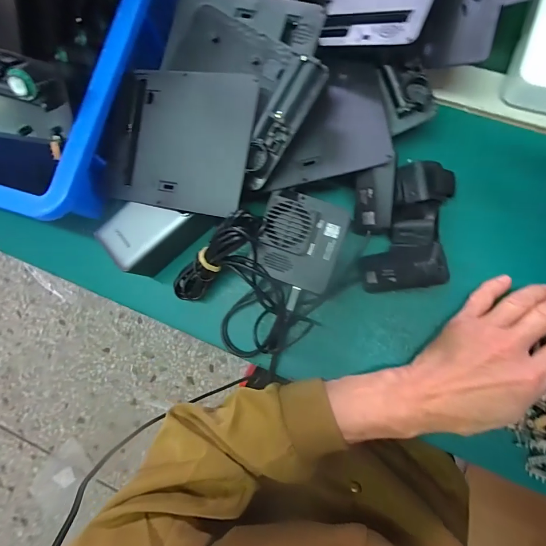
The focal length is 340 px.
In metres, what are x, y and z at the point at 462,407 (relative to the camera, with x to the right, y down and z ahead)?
(0.142, 0.100, 0.258)

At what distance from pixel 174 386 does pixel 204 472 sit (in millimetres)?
903

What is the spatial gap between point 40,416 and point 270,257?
50.86 inches

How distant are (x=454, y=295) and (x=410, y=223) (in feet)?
0.25

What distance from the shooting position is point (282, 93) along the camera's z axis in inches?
10.54

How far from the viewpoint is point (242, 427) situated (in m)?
0.28

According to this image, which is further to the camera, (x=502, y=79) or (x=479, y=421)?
(x=502, y=79)

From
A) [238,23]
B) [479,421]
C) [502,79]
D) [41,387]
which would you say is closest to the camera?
[479,421]

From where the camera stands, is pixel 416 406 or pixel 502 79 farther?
pixel 502 79

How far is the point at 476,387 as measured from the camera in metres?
0.26

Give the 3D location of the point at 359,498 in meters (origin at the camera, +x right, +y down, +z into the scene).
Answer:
(0.084, 0.219, 0.336)

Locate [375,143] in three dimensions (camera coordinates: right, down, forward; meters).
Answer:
(0.083, -0.106, 0.280)

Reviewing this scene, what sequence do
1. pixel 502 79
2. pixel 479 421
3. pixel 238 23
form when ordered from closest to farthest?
pixel 479 421 → pixel 238 23 → pixel 502 79

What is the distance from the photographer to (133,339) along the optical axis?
114.2 cm

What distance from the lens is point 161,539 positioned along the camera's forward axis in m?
0.23

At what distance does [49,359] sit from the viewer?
118.2 cm

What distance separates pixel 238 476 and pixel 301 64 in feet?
1.08

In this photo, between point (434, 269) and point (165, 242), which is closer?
point (434, 269)

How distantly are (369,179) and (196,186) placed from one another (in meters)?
0.14

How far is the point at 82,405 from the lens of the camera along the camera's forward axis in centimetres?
117.0

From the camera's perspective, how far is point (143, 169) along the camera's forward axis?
0.30m

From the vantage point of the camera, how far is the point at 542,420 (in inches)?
11.13

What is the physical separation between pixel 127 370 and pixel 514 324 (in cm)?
113.1
